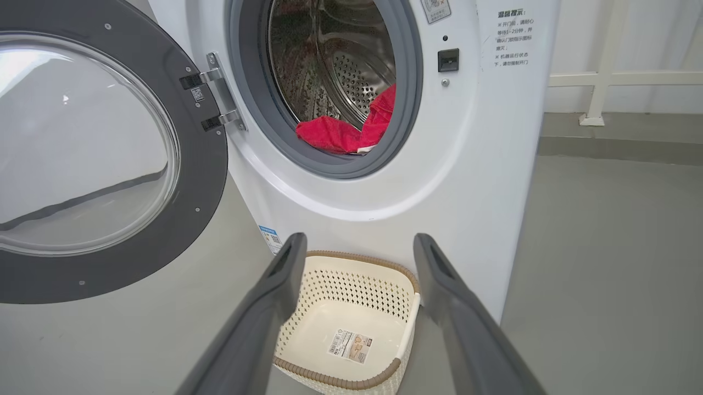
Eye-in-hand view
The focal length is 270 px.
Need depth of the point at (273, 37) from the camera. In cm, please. approx. 47.8 cm
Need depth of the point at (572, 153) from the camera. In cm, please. approx. 85.1 cm
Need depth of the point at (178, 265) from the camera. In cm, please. approx. 84.3 cm
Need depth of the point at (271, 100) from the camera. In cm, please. approx. 50.8 cm
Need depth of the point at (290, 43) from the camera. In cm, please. approx. 55.2 cm
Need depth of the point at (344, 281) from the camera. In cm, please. approx. 56.6 cm
